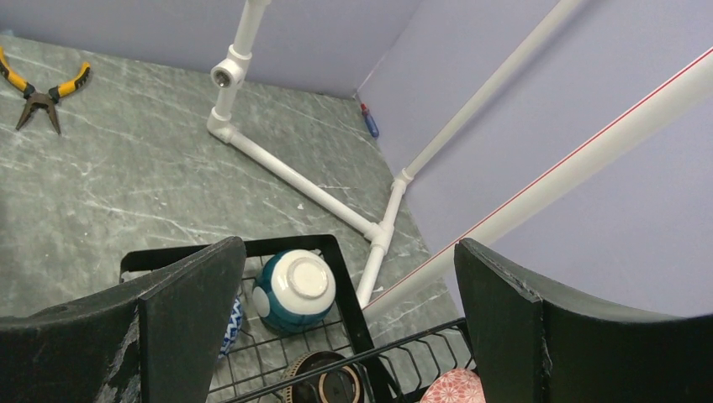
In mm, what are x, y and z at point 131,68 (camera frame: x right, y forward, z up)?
(-411, 641, 233)

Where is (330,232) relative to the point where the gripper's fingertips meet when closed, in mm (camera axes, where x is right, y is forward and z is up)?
(-55, 519, -41)

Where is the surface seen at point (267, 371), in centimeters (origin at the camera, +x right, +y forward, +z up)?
(-11.8, 45.1, -21.4)

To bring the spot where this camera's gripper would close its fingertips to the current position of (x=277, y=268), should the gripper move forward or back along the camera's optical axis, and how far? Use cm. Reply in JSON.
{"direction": "forward", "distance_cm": 32.6}

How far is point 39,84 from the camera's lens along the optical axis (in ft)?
1.754

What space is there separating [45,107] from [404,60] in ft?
2.217

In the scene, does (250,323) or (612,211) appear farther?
(612,211)

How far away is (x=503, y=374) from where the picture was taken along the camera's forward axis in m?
0.098

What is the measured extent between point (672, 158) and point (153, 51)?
855mm

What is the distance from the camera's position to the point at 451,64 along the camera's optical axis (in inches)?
29.47

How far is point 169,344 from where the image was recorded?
0.092 m

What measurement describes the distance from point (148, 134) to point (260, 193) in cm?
19.8

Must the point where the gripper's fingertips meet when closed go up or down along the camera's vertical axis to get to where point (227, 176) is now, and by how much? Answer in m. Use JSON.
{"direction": "up", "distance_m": 0.058}

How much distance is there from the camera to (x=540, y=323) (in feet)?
0.253

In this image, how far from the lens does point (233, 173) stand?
628 mm

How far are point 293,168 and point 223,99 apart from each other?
0.184 meters

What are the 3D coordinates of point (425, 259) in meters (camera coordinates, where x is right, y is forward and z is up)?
(0.129, 0.764, -0.126)

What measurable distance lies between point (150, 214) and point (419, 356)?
1.558 feet

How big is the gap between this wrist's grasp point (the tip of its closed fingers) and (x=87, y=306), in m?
0.090

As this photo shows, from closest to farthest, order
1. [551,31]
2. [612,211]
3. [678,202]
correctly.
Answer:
[678,202]
[612,211]
[551,31]

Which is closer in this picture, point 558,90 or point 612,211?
point 612,211

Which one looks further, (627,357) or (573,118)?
(573,118)

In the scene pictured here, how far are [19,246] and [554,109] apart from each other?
29.86 inches

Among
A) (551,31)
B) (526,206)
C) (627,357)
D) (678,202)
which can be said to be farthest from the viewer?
(551,31)

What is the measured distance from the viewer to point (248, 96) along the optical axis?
76.0cm

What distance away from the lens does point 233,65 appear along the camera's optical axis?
1.750 ft

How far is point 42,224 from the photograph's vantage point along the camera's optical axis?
0.436m
